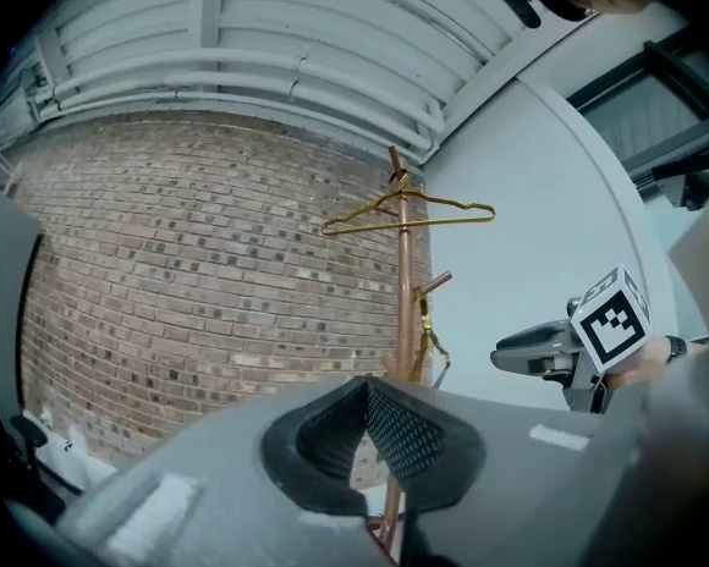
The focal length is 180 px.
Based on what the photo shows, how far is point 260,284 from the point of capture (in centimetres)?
74.7

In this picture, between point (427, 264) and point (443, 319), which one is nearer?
point (443, 319)

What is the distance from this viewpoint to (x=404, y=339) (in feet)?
1.06

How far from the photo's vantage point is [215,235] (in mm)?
709

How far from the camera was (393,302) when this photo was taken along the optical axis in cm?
98.2

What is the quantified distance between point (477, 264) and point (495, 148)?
72.1 centimetres

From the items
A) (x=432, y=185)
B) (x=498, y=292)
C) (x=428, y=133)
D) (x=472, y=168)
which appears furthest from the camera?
(x=432, y=185)

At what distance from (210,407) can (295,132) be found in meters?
1.57

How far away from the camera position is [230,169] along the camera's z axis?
0.79 m

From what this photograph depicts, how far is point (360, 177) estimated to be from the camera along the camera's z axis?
1.10 m

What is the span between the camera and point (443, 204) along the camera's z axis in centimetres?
115.8

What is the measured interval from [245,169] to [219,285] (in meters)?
0.63

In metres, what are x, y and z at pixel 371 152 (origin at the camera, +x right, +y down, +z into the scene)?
(0.116, -0.988, 1.218)

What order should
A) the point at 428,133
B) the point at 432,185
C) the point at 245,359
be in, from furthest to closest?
the point at 432,185 → the point at 428,133 → the point at 245,359

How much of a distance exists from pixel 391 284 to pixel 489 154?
0.99m

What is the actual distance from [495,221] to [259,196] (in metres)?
1.20

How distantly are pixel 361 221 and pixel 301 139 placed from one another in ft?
2.28

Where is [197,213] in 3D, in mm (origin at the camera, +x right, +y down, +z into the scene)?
(-732, -331, 689)

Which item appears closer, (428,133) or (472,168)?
(472,168)

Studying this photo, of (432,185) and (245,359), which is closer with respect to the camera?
(245,359)

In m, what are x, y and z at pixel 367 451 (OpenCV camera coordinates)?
(0.057, 0.844, 0.726)

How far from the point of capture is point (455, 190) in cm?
106.1

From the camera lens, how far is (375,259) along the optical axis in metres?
1.00
